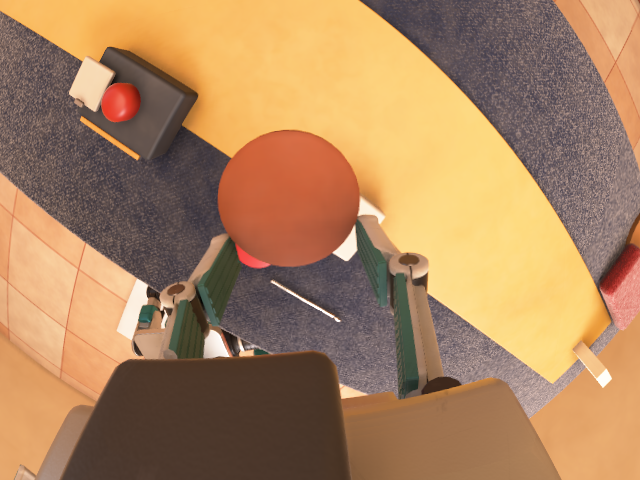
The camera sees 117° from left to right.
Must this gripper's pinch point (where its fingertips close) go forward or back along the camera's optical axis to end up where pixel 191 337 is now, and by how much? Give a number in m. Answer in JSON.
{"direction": "back", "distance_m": 0.062}

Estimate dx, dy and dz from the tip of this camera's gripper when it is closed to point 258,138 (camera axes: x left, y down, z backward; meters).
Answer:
(0.018, -0.062, 0.017)

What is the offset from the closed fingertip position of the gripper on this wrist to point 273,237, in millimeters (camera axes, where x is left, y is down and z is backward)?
(13, -10, -6)

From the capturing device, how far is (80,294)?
1371 mm

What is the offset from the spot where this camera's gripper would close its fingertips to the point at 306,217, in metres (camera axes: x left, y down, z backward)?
(-0.006, -0.021, -0.002)

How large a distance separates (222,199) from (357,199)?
0.07m

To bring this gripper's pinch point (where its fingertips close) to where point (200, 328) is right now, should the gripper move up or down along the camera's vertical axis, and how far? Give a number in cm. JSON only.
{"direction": "down", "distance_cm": 3.0}

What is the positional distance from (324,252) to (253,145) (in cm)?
7.4

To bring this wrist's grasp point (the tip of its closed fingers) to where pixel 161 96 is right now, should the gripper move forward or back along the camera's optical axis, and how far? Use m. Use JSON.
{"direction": "forward", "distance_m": 0.140}

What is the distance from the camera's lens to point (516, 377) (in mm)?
690

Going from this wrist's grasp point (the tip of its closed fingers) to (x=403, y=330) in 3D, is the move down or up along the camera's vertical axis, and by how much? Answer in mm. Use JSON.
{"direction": "down", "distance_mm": 19}

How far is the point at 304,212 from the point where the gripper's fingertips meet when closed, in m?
0.03

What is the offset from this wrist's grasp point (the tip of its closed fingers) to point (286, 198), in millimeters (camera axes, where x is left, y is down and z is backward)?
(5, -31, 3)

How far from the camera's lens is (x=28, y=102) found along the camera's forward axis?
0.33m

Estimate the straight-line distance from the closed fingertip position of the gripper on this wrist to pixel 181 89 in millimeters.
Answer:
281

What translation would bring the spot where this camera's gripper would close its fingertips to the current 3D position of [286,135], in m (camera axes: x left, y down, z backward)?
(0.004, -0.063, 0.017)

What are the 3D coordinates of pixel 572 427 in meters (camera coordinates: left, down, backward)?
(-1.798, 1.335, -1.420)

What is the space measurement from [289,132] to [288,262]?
7.6 centimetres

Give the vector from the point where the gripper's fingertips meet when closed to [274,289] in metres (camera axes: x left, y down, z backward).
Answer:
(0.061, 0.072, -0.333)

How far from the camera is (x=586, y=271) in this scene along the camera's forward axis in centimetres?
54.8
